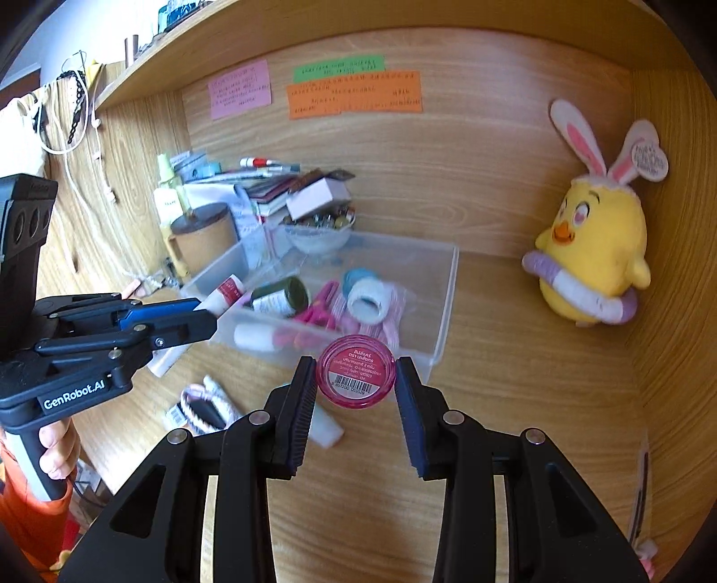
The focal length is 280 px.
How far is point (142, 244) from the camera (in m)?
0.409
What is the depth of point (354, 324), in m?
0.261
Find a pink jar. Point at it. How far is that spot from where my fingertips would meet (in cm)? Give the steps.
Where the fingertips would meet: pixel (355, 374), depth ~ 12.9 cm
Pink jar: pixel (355, 377), depth ~ 11.5 cm
Forward = object depth - fingertip depth = 11.5 - 12.9 = -1.4 cm
Right of the fingertips ~ 0.0 cm
Down from the fingertips ~ -0.3 cm
Distance = sqrt(forward**2 + right**2 + down**2) = sqrt((-1.4)**2 + 0.0**2 + (-0.3)**2) = 1.4 cm
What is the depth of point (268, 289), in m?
0.283
